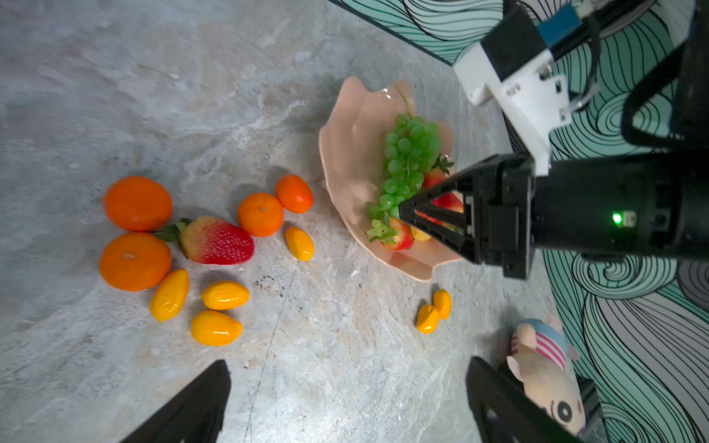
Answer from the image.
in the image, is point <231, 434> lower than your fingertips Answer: Yes.
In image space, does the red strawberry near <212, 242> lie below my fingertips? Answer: No.
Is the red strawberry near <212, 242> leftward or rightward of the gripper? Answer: Left.
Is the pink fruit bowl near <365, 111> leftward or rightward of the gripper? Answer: Right.
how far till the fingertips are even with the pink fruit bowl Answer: 30.4 cm.
